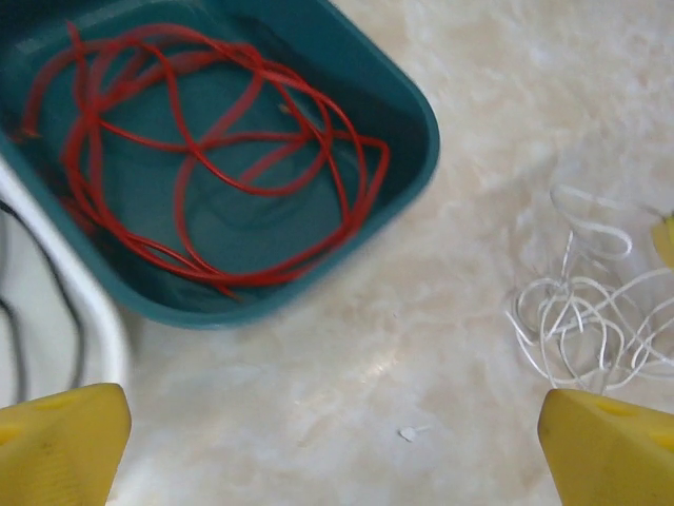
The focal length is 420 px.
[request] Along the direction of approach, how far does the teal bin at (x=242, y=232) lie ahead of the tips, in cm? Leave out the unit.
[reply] 13.7
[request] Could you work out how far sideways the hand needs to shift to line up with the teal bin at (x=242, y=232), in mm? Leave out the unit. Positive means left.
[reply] +49
